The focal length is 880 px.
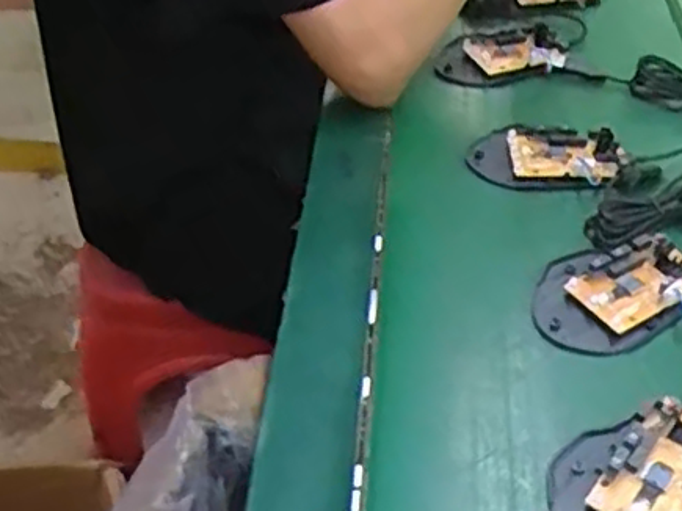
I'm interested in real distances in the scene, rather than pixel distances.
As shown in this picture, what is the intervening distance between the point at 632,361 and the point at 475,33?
35.0cm

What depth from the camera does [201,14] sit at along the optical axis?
0.560 m

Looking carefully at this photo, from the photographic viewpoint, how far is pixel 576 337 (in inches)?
19.19

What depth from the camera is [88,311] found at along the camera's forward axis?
3.276 feet

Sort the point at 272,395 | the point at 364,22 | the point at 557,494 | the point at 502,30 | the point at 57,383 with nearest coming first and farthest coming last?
the point at 557,494, the point at 272,395, the point at 364,22, the point at 502,30, the point at 57,383

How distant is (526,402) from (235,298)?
0.880 metres

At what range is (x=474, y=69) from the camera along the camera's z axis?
67.7 centimetres

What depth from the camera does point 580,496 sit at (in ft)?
1.357

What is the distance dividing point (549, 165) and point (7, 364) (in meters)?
1.238

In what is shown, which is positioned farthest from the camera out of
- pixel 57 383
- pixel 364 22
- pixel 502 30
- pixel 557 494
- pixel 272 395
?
pixel 57 383

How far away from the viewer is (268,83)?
0.839 meters

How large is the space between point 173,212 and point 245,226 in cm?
12.7

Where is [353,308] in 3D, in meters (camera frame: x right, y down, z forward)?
(0.007, 0.029, 0.489)

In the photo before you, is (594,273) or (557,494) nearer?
(557,494)

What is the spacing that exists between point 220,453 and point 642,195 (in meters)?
0.389

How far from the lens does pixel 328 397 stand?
0.454 m

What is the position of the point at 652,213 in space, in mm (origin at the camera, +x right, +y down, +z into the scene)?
(195, -26, 546)

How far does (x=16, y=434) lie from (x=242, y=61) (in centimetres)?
90.5

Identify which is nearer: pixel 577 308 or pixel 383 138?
pixel 577 308

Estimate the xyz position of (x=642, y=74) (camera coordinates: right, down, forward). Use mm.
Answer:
(222, -134, 646)

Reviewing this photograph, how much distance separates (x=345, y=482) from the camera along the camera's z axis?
0.427 metres

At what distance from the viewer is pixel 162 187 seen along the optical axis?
3.255 feet

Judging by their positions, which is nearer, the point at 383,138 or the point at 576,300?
the point at 576,300
